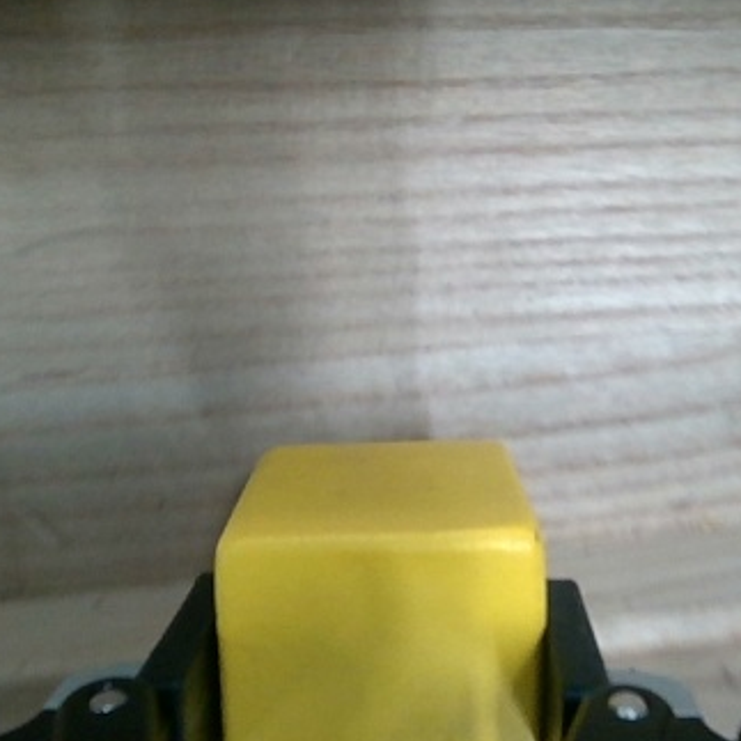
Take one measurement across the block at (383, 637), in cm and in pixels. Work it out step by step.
True size ≈ 4.9 cm
Endpoints: (218, 644), (544, 631)
Apparent size = √((544 − 218)² + (644 − 631)²) = 326 px
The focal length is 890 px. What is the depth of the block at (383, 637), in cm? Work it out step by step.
Distance = focal length × true size / apparent size = 890 × 4.9 / 326 = 13.4 cm
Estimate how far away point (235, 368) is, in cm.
21.6
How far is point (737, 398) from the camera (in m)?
0.231
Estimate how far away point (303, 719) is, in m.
0.134
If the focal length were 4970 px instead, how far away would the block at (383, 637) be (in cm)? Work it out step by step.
Distance = focal length × true size / apparent size = 4970 × 4.9 / 326 = 74.7 cm
